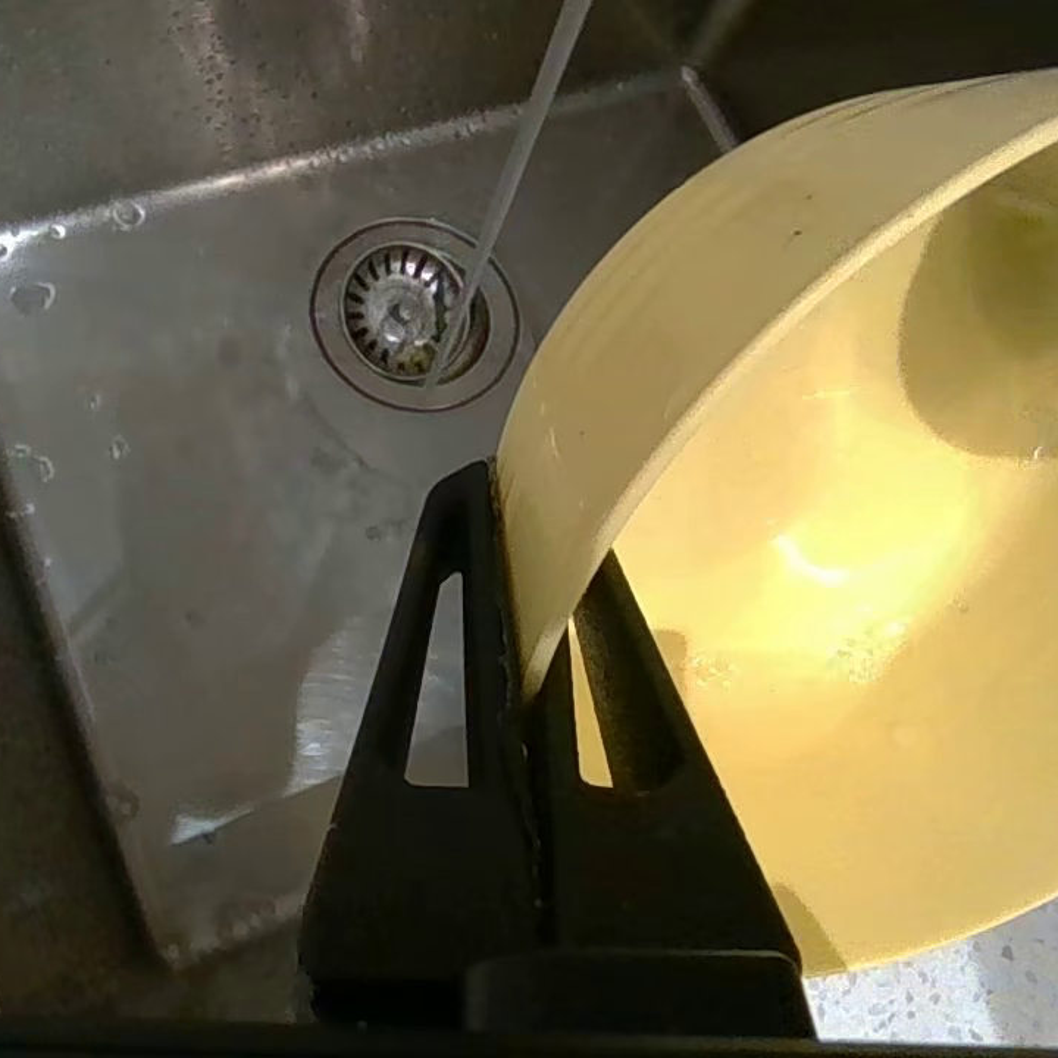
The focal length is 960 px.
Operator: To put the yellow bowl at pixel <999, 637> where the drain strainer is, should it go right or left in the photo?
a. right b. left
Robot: b
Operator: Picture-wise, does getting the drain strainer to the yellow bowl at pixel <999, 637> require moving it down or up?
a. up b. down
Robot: b
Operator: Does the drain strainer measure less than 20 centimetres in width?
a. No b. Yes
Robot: b
